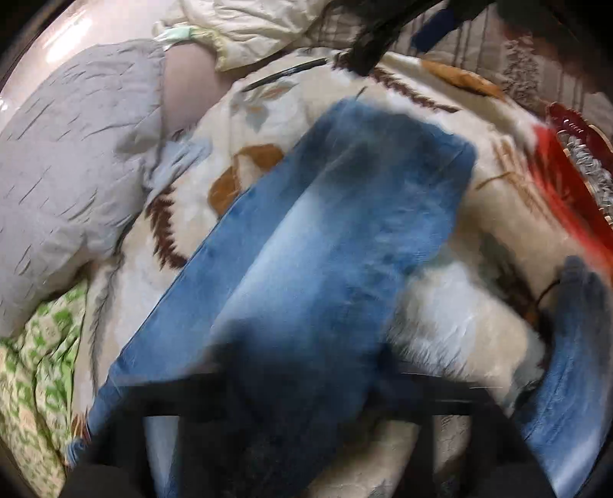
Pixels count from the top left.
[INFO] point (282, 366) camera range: 11cm.
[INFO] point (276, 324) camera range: 12cm.
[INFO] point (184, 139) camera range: 30cm.
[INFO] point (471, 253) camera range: 13cm.
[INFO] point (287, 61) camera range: 33cm.
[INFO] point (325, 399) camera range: 10cm.
